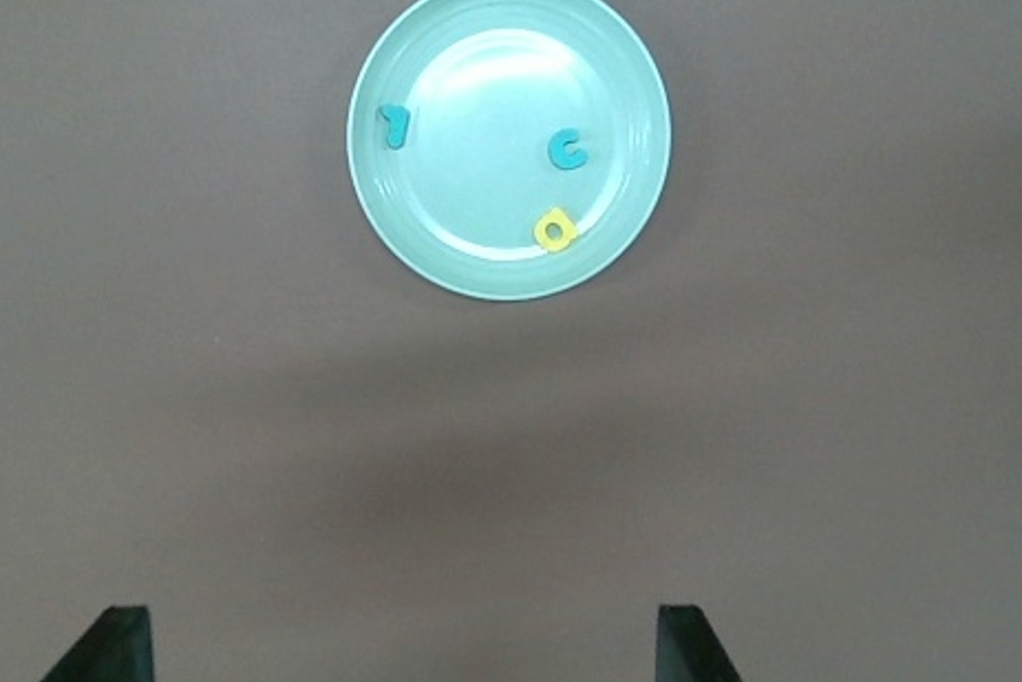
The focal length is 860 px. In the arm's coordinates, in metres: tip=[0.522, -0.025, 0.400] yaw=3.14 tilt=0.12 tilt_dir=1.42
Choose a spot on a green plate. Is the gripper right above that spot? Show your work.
Green plate: pixel (469, 215)
Going straight down, the gripper lands at: (456, 274)
Gap right in the picture ≈ 0.009 m
Gap up in the picture ≈ 0.036 m
Picture right, in the arm's axes = (cos(yaw), sin(yaw)) = (cos(3.14), sin(3.14)) = (-1.000, 0.002)
Picture up, in the arm's axes = (-sin(yaw), cos(yaw)) = (-0.002, -1.000)
Move = gap right * picture right + gap up * picture up = 0.009 * (-1.000, 0.002) + 0.036 * (-0.002, -1.000) = (-0.009, -0.036) m
Target = tip + move = (0.522, -0.025) + (-0.009, -0.036) = (0.513, -0.061) m
Length of the move = sqrt((-0.009)^2 + (-0.036)^2) = 0.037 m
Lined up (within 0.02 m)? 0.037 >= 0.02, so no
